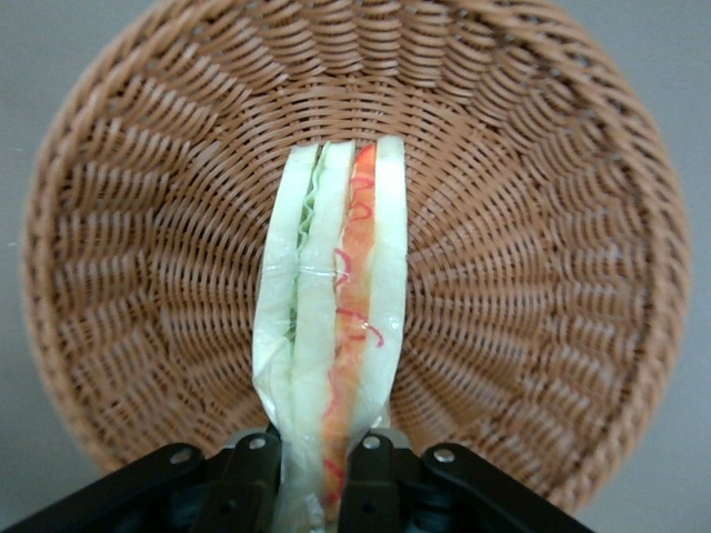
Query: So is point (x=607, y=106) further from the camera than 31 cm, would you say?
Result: No
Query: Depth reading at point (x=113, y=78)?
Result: About 17.0 cm
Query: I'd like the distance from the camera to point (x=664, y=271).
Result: About 17.8 cm
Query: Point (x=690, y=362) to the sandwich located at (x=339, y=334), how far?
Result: About 23.4 cm
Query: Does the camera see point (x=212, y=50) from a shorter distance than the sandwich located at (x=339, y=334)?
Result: No
